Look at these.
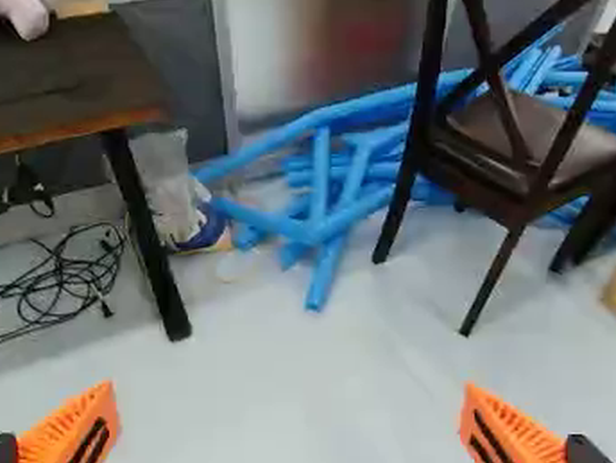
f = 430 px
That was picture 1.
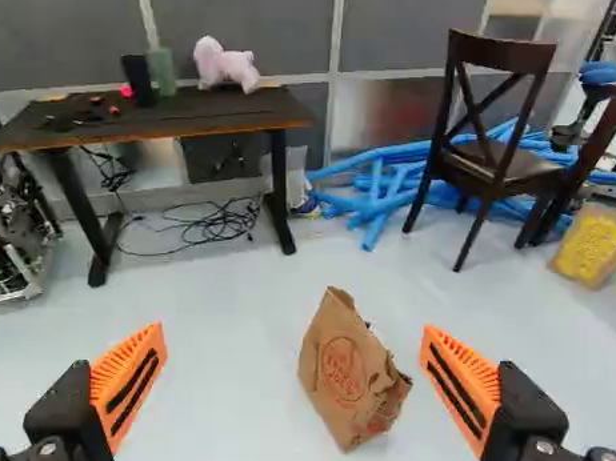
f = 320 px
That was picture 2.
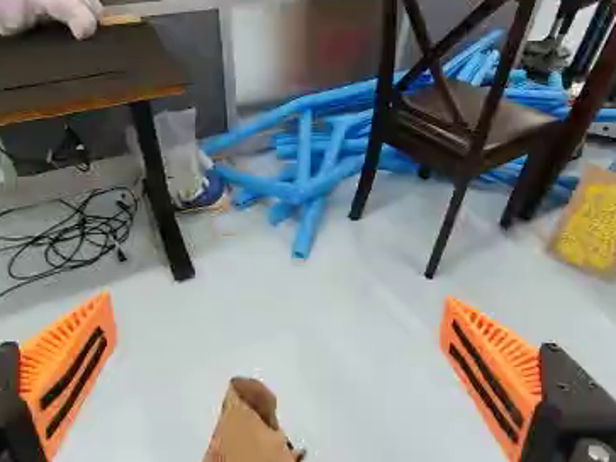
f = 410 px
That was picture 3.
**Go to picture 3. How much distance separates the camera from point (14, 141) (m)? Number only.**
1.34

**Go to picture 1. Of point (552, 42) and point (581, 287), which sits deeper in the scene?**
point (552, 42)

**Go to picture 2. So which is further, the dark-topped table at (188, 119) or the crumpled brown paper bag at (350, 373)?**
dark-topped table

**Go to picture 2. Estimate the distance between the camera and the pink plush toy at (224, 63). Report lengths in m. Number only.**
1.49

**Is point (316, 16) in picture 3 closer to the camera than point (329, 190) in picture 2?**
yes

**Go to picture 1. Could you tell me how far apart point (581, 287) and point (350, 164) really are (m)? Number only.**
0.83

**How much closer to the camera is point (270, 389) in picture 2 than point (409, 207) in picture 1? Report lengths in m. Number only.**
0.62

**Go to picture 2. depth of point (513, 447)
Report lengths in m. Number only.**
0.10

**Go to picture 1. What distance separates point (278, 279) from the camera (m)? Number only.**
1.33

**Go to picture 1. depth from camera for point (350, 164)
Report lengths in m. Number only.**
1.54

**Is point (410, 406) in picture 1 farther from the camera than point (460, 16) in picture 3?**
no

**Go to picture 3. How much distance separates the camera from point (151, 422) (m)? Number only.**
0.96

